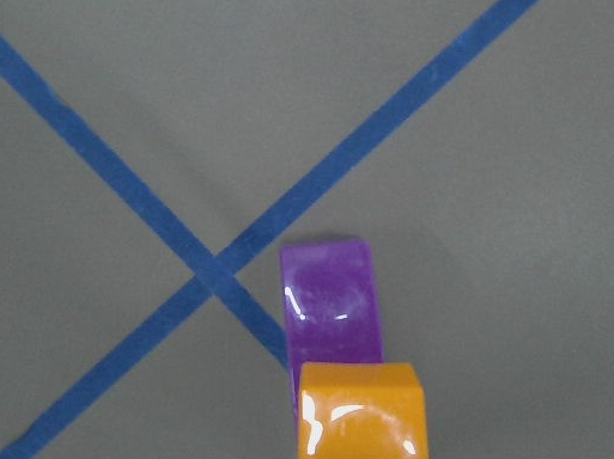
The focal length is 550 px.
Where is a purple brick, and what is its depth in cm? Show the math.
Pixel: (332, 301)
Opposite edges: (287, 326), (380, 317)
Apparent size = √((380 − 287)² + (326 − 317)²) = 93 px
Actual size ≈ 3.1 cm
Depth = focal length × actual size / apparent size = 550 × 3.1 / 93 = 18.3 cm
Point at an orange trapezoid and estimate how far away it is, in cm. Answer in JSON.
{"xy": [360, 450], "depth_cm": 13.7}
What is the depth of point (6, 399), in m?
0.21
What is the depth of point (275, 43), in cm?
20.0
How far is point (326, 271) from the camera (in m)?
0.18
